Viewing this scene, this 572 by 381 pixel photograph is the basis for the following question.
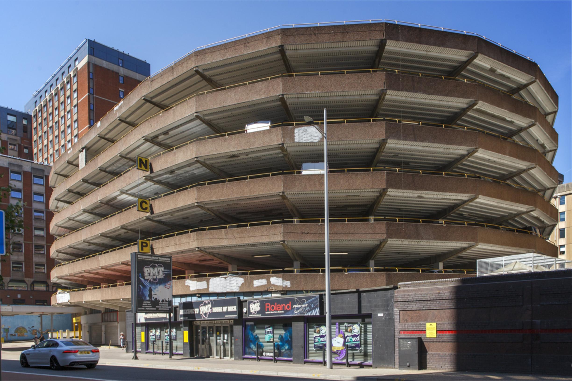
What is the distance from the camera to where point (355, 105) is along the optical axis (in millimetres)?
34969

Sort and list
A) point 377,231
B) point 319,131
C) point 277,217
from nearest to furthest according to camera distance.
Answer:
1. point 319,131
2. point 377,231
3. point 277,217

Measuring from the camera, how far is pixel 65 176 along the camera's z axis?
66.9 m

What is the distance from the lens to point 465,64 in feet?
116

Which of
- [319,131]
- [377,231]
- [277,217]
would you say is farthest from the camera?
[277,217]

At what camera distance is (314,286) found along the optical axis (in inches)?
1267

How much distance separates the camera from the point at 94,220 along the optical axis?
58406mm

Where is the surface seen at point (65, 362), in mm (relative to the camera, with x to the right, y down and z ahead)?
(-9723, 7604, 22594)

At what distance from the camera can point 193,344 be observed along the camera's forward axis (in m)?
33.9

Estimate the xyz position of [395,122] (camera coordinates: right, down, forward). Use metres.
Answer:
(7.24, -4.53, 33.91)

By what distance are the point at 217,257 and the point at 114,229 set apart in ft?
48.9

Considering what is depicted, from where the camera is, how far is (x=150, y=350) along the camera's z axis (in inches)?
1526

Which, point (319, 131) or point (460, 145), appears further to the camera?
point (460, 145)

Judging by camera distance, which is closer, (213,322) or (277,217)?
(213,322)

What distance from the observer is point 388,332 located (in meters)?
22.8

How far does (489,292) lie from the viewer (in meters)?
19.4

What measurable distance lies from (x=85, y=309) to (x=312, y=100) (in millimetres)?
45807

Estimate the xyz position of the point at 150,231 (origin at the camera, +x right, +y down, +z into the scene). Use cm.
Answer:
(-1254, 384, 4747)

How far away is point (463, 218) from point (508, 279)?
20552mm

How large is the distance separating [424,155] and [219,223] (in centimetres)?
1722

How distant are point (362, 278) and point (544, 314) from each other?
14466 mm

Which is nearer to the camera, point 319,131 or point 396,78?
point 319,131

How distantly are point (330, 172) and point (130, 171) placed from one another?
18.8 meters
